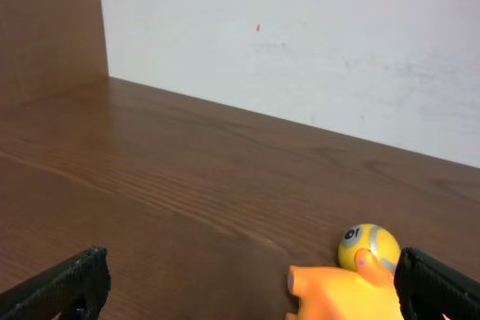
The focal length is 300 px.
The distance separating the orange toy at pixel (348, 297) from the fingertips is 15.2 cm.
The distance separating the yellow ball at pixel (367, 235) from the fingertips is 22.1 cm.
